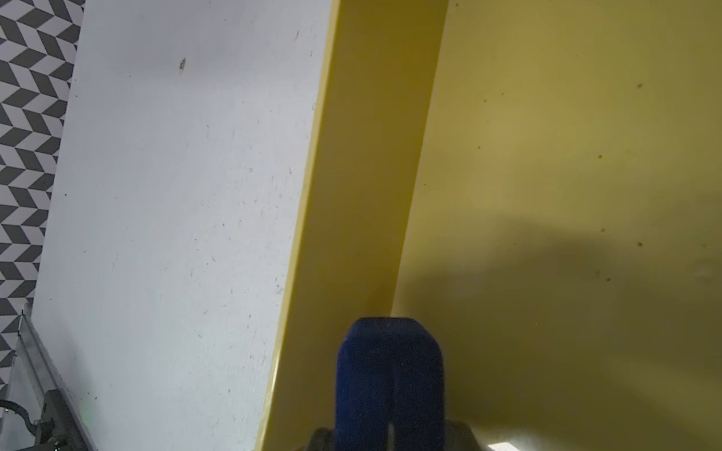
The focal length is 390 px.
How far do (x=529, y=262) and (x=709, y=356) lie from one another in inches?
1.86

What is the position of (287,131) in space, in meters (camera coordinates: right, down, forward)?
(-0.040, -0.049, 0.214)

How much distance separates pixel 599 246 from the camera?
0.111 metres

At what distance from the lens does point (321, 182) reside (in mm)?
110

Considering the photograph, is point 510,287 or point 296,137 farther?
point 296,137

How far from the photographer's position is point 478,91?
134mm

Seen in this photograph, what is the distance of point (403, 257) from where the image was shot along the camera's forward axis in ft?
0.492

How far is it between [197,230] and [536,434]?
0.758 feet

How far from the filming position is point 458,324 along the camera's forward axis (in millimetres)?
137

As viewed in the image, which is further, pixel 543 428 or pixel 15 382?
pixel 15 382

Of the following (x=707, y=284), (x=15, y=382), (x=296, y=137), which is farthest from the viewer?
(x=15, y=382)

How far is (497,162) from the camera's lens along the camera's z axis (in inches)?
5.10

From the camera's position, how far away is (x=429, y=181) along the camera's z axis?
14.5 cm

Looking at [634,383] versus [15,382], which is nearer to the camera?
[634,383]

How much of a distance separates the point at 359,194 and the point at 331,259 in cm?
2.2

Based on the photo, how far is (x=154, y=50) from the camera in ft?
1.106

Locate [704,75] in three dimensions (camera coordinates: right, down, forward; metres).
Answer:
(0.089, -0.037, 0.097)

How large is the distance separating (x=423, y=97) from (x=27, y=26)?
585 mm

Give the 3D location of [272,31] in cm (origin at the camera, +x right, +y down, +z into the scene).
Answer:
(-5.2, -11.0, 23.1)

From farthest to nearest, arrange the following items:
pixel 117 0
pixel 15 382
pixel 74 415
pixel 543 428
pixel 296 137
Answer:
pixel 15 382 → pixel 117 0 → pixel 74 415 → pixel 296 137 → pixel 543 428

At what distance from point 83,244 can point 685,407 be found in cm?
48.4

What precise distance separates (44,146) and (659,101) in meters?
0.655

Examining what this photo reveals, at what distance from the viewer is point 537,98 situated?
0.401 feet
